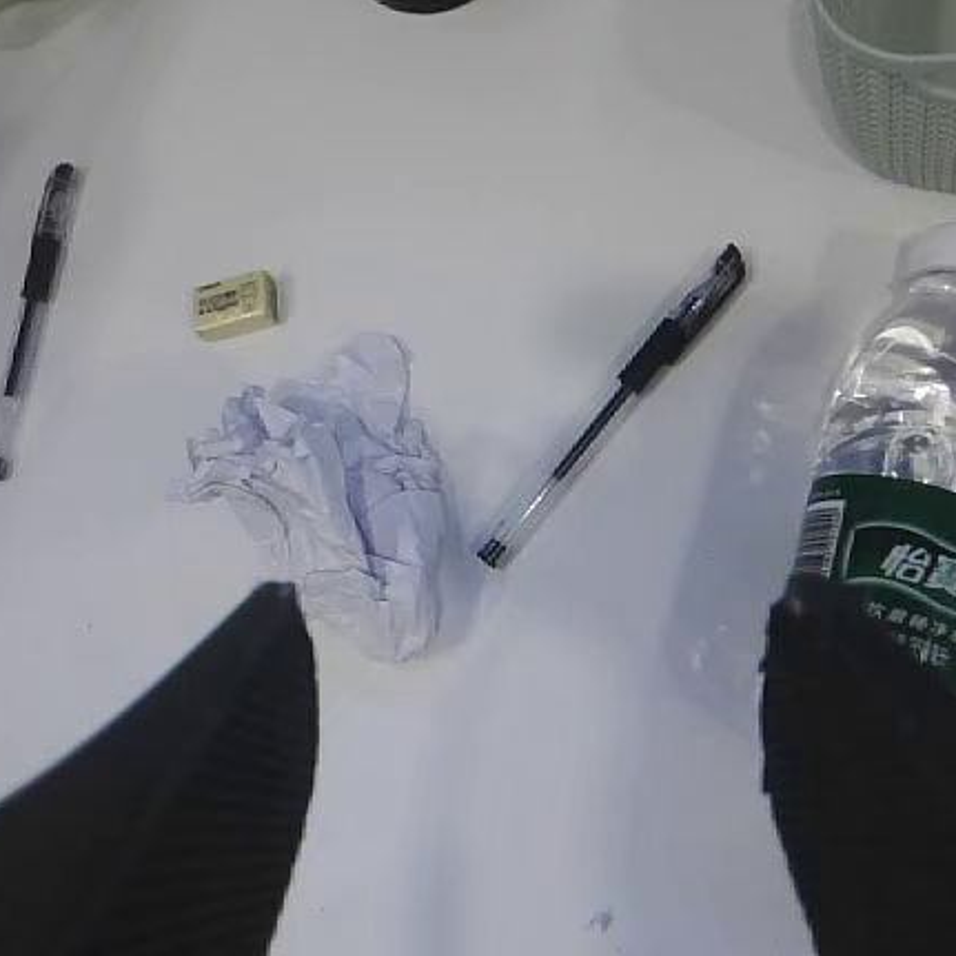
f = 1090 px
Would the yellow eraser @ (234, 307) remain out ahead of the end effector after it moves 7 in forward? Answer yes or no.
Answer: yes
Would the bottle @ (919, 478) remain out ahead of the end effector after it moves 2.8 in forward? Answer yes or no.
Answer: yes
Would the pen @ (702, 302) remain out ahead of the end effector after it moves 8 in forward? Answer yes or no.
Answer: yes
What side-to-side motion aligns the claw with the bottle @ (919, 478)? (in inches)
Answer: right 4.5 in
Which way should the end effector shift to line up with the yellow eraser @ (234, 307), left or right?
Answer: left
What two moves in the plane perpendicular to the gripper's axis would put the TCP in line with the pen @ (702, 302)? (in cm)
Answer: right 6.9 cm, down 6.7 cm
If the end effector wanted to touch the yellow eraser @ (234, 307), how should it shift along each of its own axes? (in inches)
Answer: left 4.6 in, down 3.3 in, forward 12.8 in
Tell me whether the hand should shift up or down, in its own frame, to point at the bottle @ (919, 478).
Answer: down
